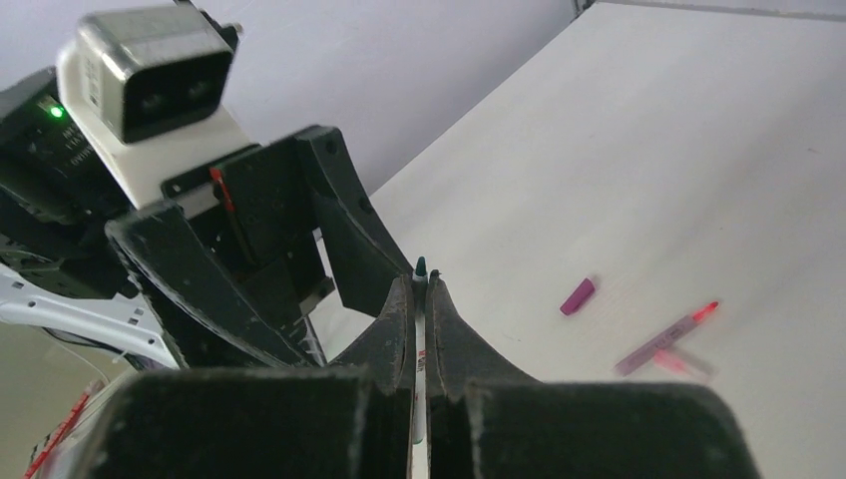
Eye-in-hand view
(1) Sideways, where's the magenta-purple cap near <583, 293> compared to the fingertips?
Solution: 6.1 in to the right
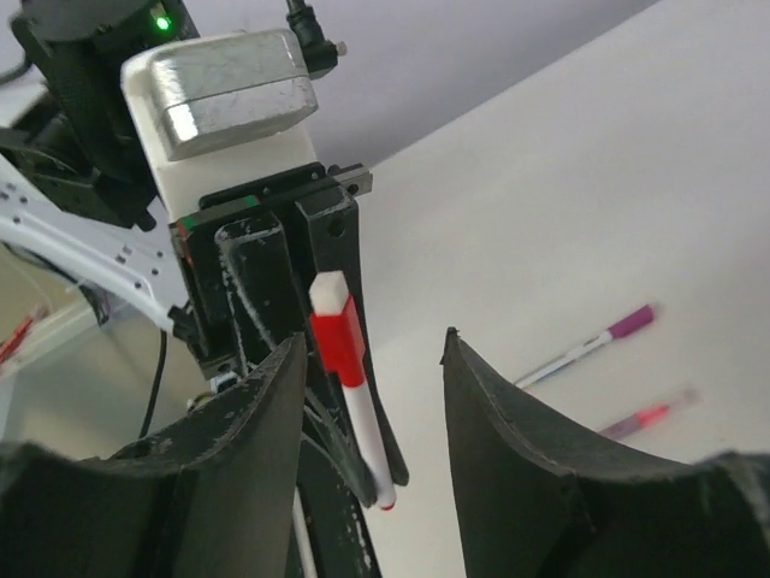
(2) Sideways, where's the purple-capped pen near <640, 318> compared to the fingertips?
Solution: 8.9 in to the right
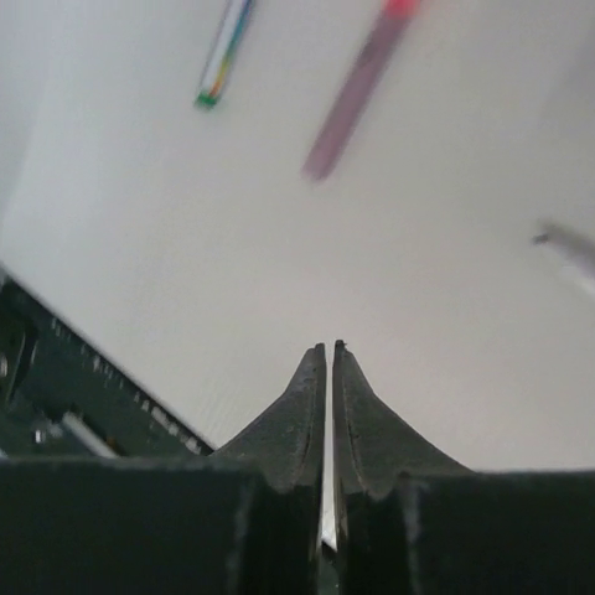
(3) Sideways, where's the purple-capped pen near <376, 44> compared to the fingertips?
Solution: 0.8 in to the right
